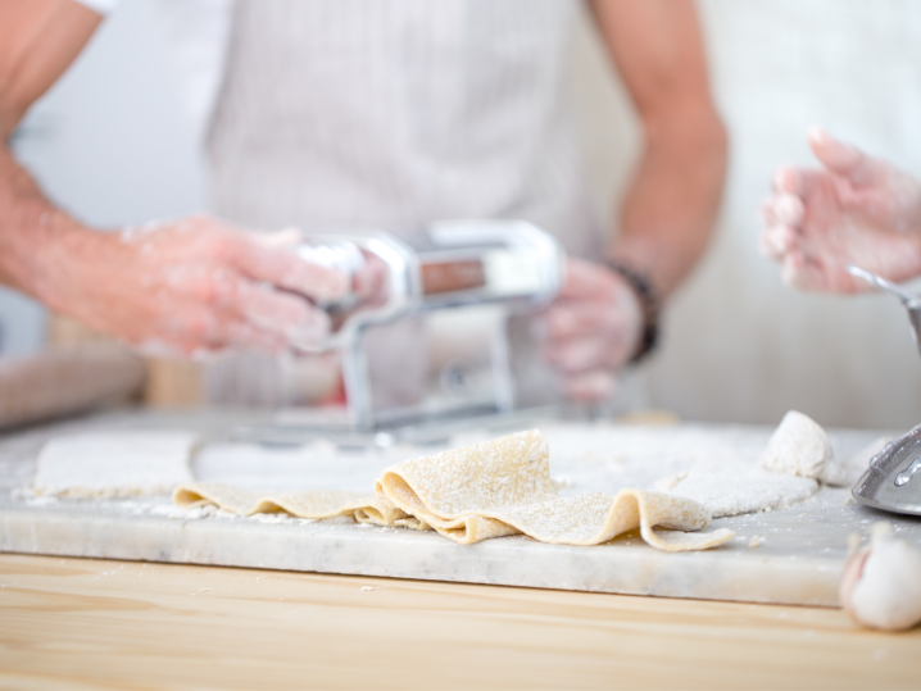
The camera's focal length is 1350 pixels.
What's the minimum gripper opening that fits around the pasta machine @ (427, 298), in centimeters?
I'd estimate 18.6 cm.
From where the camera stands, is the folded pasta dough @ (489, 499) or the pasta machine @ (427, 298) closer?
The folded pasta dough is the nearer one.
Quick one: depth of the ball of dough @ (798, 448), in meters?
About 0.812 m from the camera.
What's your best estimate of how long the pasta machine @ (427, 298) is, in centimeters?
Approximately 27.6 cm.
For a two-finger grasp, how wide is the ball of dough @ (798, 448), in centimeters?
The ball of dough @ (798, 448): about 4.2 cm.
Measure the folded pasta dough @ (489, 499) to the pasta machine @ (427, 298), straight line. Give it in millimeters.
Estimated: 291 mm.
